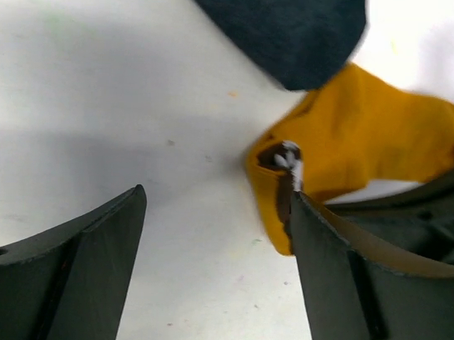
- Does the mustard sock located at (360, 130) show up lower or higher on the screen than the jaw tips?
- Higher.
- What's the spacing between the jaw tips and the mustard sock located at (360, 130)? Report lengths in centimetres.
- Roughly 14.5 centimeters.
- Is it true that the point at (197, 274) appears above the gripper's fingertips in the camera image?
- No.
